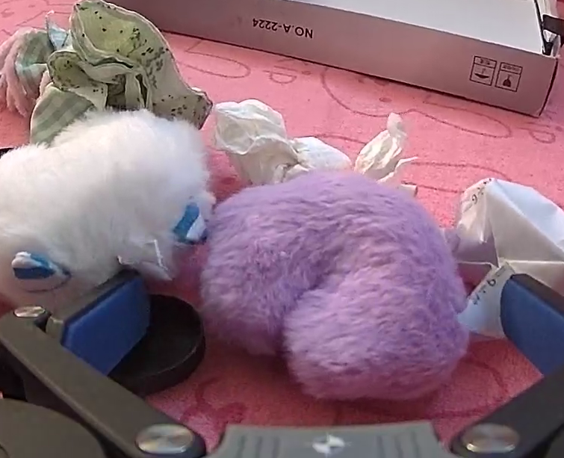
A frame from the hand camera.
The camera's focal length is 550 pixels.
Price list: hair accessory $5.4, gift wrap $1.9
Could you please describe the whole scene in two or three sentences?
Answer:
Two fluffy items, one purple and one white, lie close together on a pink surface with a line pattern. Behind them are a bunched green patterned fabric item, crumpled white pieces and a shallow box with printed markings. The gripper's dark arms and blue pads frame the bottom of the view.
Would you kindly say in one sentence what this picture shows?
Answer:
A gripper is positioned over a pink patterned surface holding fluffy purple and white items, a green patterned cloth item, crumpled white pieces and a box.
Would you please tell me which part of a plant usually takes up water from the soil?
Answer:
The roots usually take up water from the soil.
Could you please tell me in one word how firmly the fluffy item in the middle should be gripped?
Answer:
Gently
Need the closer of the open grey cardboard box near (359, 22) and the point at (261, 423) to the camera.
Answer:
the point at (261, 423)
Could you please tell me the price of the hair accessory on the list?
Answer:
The hair accessory costs $5.4.
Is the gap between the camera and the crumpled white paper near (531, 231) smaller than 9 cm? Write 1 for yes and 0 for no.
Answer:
0
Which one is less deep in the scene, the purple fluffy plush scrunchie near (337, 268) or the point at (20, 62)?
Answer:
the purple fluffy plush scrunchie near (337, 268)
